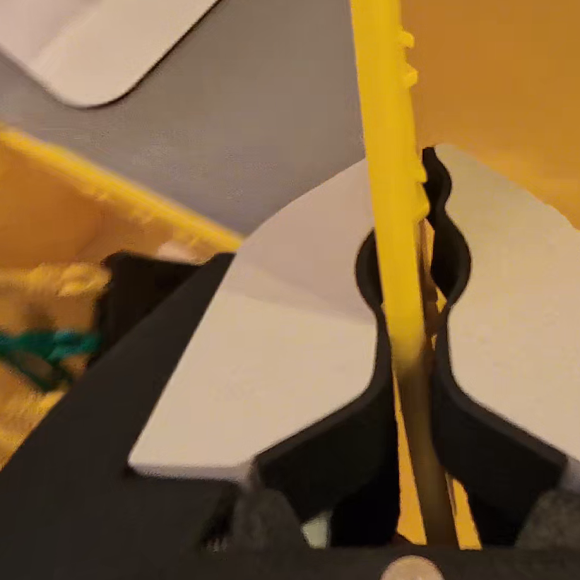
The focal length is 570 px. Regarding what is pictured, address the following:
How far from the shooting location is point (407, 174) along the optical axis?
84 millimetres

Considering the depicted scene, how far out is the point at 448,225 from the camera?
0.318ft

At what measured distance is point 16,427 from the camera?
27.5 cm

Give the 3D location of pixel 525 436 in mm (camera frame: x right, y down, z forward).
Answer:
(28, 17, 64)

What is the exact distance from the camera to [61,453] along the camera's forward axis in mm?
75

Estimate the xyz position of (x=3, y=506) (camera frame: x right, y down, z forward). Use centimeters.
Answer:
(-2.8, 2.1, 7.2)

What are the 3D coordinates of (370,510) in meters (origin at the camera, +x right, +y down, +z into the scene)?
(0.041, 0.095, 0.269)

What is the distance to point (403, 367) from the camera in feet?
0.30

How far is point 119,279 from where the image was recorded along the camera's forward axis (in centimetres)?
28.8

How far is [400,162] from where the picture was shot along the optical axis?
0.272 feet

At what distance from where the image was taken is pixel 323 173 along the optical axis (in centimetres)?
32.9

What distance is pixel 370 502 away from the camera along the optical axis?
0.881 ft
